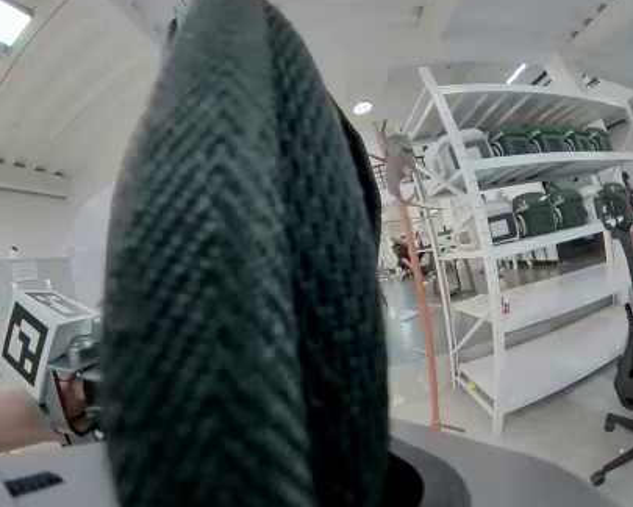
The estimated depth of pixel 439,273 from the camera is 158 cm.
From where the picture was taken, pixel 494,224 is about 118 cm away.
Comparing pixel 438,174 with pixel 407,305, the object at greater depth is pixel 407,305.
